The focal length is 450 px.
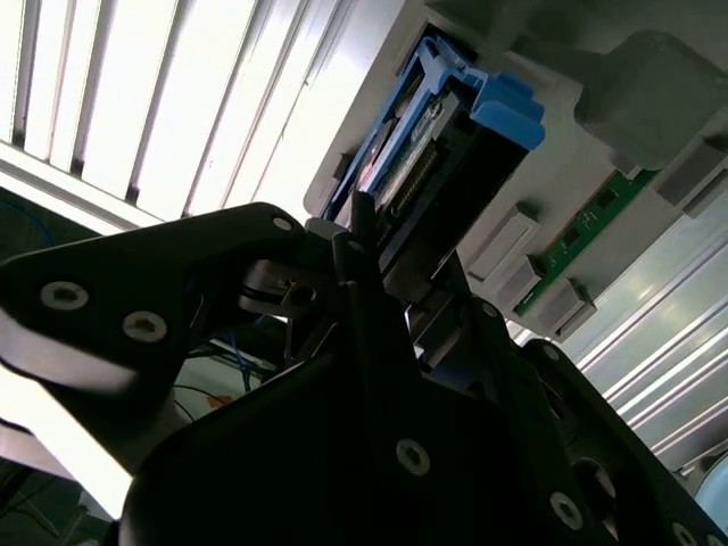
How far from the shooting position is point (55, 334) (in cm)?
6.3

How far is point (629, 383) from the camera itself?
0.356 m

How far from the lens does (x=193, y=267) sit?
8.6 centimetres

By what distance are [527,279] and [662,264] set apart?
99 mm

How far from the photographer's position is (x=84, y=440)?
6.4 cm

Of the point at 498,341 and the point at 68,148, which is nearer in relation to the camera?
the point at 498,341

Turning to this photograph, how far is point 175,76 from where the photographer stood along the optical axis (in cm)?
26.9

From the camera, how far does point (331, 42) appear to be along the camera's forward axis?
0.252 m

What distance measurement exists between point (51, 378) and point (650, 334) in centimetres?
37.2

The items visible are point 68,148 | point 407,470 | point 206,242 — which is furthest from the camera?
point 68,148

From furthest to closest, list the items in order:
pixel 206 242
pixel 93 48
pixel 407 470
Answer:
1. pixel 93 48
2. pixel 206 242
3. pixel 407 470

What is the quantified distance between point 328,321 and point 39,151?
1.003 feet

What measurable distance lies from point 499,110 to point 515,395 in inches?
2.69

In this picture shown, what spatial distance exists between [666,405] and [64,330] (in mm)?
431

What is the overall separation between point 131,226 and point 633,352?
1.273 ft

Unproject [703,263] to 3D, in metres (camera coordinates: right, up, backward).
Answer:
(0.228, 0.005, -0.297)

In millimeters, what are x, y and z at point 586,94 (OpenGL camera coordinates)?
(67, 53, -134)

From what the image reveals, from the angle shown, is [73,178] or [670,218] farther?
[73,178]

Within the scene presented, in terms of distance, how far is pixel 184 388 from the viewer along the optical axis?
1391mm

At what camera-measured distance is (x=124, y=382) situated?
6.5 cm

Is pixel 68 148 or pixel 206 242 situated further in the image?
pixel 68 148

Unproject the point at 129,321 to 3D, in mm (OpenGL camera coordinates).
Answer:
(-36, -8, -70)

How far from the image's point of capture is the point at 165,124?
0.285m
